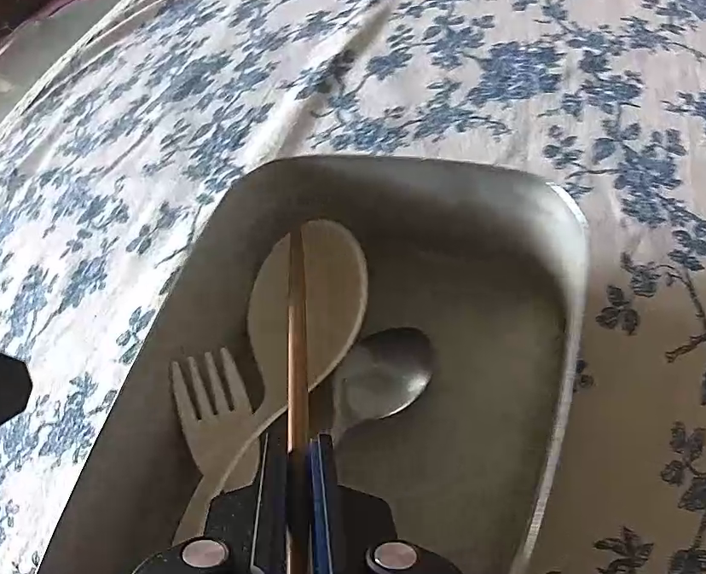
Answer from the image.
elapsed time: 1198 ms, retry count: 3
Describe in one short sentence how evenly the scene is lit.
The lighting is uneven, with the left side brighter and the inside of the tray in shadow.
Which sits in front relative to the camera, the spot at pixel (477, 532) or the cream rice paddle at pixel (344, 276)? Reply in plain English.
Looking at the spot at pixel (477, 532) and the cream rice paddle at pixel (344, 276), the camera sits closer to the spot at pixel (477, 532).
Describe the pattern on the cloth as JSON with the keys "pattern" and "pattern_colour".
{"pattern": "floral", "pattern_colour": "blue"}
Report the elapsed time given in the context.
1198 ms
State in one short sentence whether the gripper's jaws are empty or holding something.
The jaws are holding a thin brown stick.
